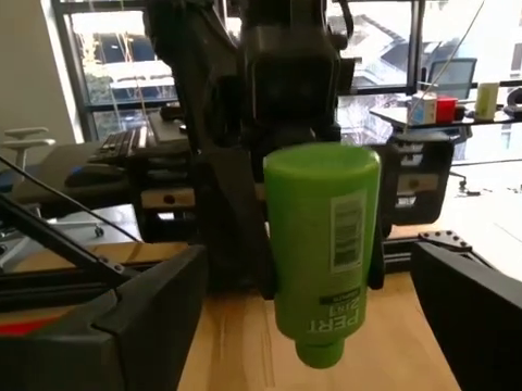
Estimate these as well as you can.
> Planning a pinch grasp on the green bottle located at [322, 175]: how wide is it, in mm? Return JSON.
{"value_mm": 33}
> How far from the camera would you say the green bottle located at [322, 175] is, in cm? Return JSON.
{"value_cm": 10.5}
